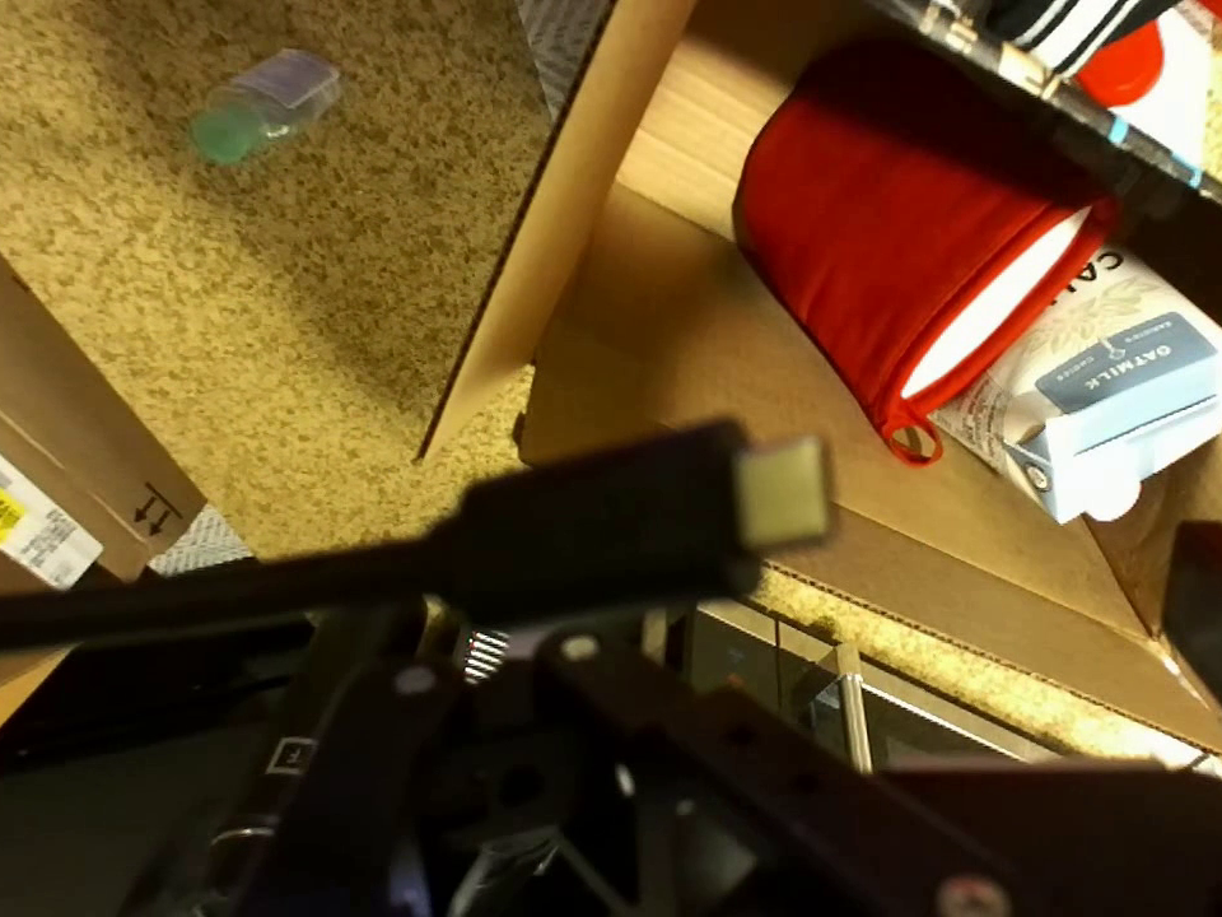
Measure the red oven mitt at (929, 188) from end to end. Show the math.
Physical span ≈ 14.2 cm
Edges: (813, 340), (994, 104)
Apparent span = √((994 − 813)² + (340 − 104)²) = 297 px
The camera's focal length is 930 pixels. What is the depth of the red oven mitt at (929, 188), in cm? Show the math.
Distance from the camera = focal length × physical span ÷ apparent span = 930 × 14.2 ÷ 297 = 44.5 cm
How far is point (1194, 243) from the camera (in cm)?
50.9
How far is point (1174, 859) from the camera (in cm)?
8.4
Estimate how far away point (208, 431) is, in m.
0.65
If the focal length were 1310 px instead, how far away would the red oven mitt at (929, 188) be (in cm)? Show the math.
Distance from the camera = focal length × physical span ÷ apparent span = 1310 × 14.2 ÷ 297 = 62.6 cm
